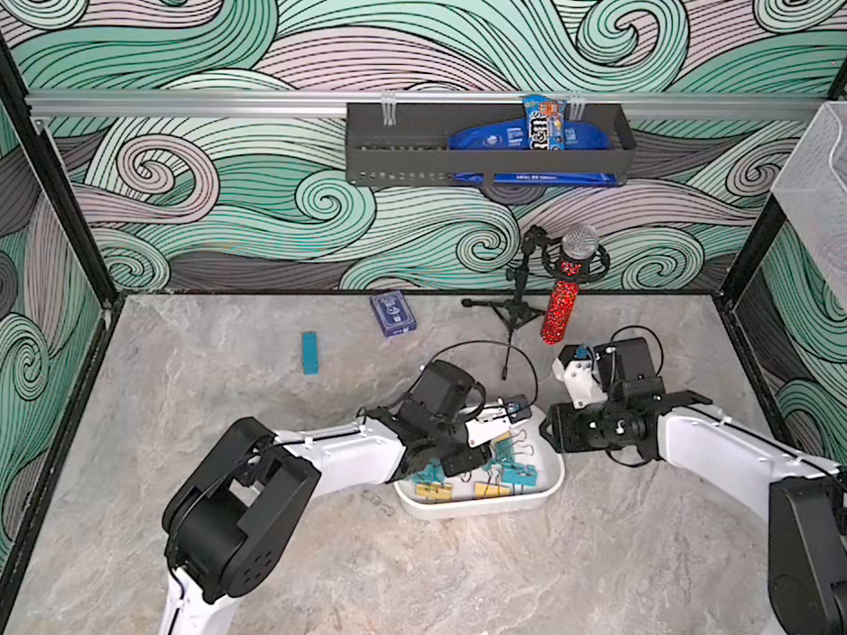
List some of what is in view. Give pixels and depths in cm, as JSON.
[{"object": "black microphone tripod stand", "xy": [540, 254], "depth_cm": 97.2}, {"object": "red glitter microphone", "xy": [579, 246], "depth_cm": 92.4}, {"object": "blue card box", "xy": [394, 316], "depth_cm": 118.0}, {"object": "blue package in shelf", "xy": [499, 134], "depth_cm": 94.9}]
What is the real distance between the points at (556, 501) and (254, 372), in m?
0.53
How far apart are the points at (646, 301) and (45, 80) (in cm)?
106.6
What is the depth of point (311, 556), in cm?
91.1
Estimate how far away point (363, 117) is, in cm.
96.7
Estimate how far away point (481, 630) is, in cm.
84.7
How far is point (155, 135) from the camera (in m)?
1.03
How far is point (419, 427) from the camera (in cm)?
78.5
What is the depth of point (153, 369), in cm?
113.3
